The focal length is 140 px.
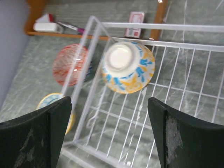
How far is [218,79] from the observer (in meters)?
0.276

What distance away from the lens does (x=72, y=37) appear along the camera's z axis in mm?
461

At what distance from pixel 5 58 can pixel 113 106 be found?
46.8cm

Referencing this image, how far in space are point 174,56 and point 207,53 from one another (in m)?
0.065

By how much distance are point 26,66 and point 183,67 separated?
1.747ft

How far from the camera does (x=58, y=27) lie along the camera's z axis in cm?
46.5

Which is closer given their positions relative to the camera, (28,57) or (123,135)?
(123,135)

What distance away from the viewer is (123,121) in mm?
329

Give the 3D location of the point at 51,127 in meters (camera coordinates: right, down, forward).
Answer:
(-0.046, 0.032, 0.099)

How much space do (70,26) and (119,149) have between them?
0.400m

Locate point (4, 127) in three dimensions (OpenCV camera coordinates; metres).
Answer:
(-0.049, 0.020, 0.061)

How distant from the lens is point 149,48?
1.147 feet

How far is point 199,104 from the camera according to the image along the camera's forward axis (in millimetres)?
278

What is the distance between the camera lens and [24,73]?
1.682ft

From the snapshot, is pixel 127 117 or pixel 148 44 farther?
pixel 127 117

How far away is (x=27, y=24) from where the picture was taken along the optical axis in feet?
1.683
